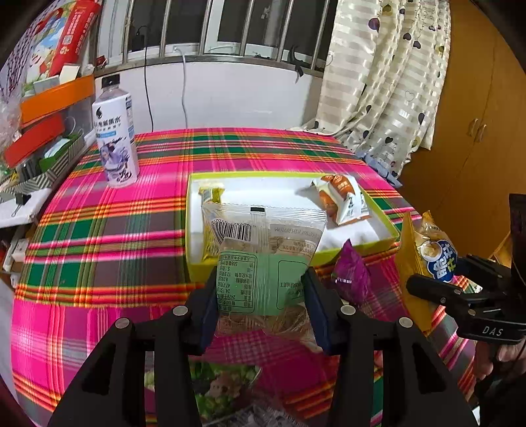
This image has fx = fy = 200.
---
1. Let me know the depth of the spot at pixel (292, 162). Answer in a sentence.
The distance from the camera to the spot at pixel (292, 162) is 41.7 centimeters.
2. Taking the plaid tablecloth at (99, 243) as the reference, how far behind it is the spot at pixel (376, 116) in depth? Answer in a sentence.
The additional distance from the camera to the spot at pixel (376, 116), beyond the plaid tablecloth at (99, 243), is 50.9 centimeters.
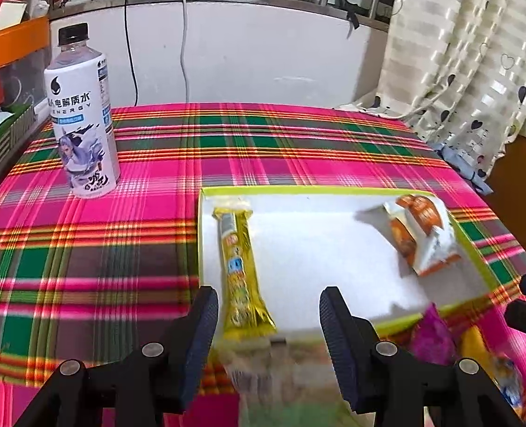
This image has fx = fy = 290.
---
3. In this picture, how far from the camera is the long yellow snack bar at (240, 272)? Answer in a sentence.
The camera sees the long yellow snack bar at (240, 272) at a depth of 20.8 centimeters.
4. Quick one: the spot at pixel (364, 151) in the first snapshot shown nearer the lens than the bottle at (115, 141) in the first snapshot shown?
No
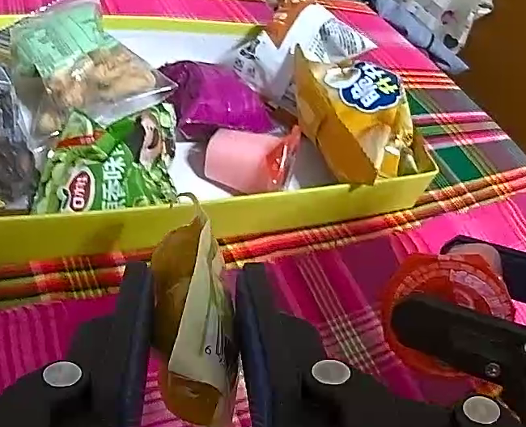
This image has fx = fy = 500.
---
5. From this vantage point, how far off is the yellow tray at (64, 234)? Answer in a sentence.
The distance from the camera to the yellow tray at (64, 234) is 18.7 centimeters.
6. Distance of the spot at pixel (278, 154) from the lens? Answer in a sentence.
The estimated depth of the spot at pixel (278, 154) from the camera is 23.2 centimeters.
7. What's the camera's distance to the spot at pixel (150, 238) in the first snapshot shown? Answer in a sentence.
Looking through the camera, the spot at pixel (150, 238) in the first snapshot shown is about 21.8 centimeters away.
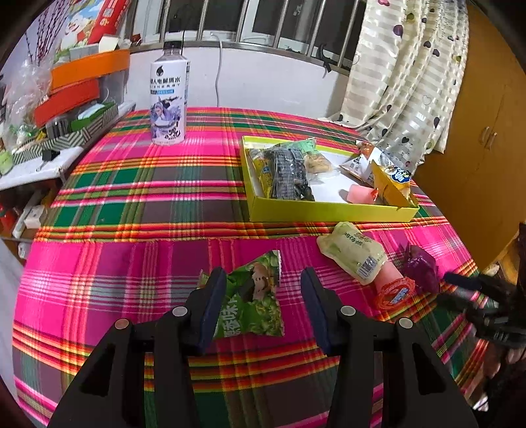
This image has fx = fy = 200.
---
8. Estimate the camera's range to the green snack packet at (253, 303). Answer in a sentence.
The estimated depth of the green snack packet at (253, 303) from the camera is 13.0 centimeters.
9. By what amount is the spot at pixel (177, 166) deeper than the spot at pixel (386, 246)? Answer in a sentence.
The depth of the spot at pixel (177, 166) exceeds that of the spot at pixel (386, 246) by 3.6 centimeters.
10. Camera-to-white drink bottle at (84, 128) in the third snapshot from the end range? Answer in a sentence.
Along the camera's viewing axis, the white drink bottle at (84, 128) in the third snapshot from the end is 22.5 centimeters out.
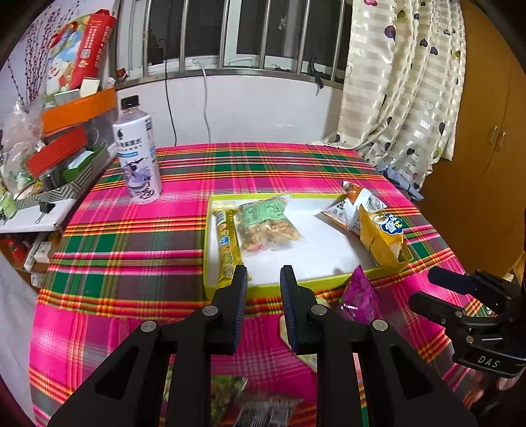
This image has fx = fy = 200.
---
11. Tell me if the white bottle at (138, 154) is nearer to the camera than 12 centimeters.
No
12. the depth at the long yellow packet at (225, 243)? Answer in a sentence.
The depth of the long yellow packet at (225, 243) is 23.7 centimeters.
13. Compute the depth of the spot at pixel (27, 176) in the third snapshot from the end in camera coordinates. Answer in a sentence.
The camera sees the spot at pixel (27, 176) in the third snapshot from the end at a depth of 19.5 centimeters.
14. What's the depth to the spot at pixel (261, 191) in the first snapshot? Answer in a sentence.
The estimated depth of the spot at pixel (261, 191) in the first snapshot from the camera is 31.2 centimeters.
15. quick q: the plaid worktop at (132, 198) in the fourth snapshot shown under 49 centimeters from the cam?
Yes
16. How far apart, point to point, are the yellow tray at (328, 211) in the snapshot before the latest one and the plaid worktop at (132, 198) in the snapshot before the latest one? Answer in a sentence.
The yellow tray at (328, 211) in the snapshot before the latest one and the plaid worktop at (132, 198) in the snapshot before the latest one are 23.6 centimeters apart.
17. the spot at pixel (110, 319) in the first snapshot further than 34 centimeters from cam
No
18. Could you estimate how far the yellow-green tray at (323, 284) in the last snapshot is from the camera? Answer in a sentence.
The yellow-green tray at (323, 284) in the last snapshot sits 20.9 centimeters from the camera.
